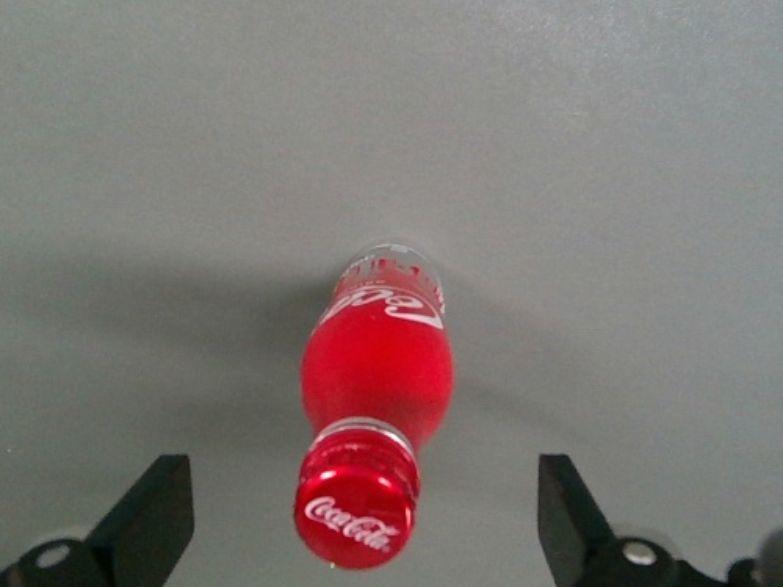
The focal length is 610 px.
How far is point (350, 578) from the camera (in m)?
0.340
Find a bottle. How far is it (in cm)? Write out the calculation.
Pixel: (376, 362)
Endpoints: (304, 403), (445, 410)
Apparent span = sqrt((445 - 304)^2 + (410 - 403)^2) = 141 px
Actual span ≈ 4.1 cm
Depth = focal length * actual span / apparent span = 610 * 4.1 / 141 = 17.7 cm
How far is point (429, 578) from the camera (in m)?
0.339
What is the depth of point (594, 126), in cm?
28.6
